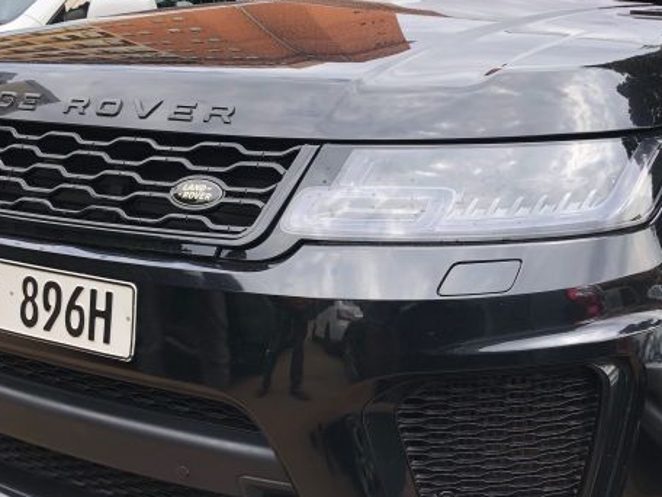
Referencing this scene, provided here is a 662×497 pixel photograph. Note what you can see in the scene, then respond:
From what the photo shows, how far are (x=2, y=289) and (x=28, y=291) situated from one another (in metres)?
0.06

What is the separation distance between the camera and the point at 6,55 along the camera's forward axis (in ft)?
6.10

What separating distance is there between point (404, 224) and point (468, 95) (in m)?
0.23

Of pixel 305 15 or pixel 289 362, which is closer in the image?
pixel 289 362

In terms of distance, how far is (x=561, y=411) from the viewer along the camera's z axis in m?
1.41

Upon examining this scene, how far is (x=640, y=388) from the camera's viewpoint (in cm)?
139

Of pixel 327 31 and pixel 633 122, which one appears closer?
pixel 633 122

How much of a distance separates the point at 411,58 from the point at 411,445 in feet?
2.07

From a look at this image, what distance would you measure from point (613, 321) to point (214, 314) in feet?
1.82

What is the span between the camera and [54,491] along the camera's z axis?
174 centimetres

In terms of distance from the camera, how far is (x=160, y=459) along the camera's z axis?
1511 millimetres

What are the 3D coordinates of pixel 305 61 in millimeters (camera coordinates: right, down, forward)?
(-41, -302, 1642)

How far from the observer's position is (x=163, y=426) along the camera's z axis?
1508 mm

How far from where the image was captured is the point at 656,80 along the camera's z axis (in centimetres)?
155

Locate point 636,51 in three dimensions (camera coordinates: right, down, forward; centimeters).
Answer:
(50, -32, 163)

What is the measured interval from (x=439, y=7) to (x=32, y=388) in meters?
1.21

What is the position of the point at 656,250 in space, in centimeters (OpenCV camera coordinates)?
(46, 0, 142)

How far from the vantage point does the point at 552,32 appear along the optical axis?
1.80m

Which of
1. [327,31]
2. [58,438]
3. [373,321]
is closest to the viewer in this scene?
[373,321]

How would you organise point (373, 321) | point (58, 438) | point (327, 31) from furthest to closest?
point (327, 31)
point (58, 438)
point (373, 321)

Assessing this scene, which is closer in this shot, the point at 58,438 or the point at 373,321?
the point at 373,321

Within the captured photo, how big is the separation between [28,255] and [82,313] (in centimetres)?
14

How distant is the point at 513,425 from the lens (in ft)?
4.62
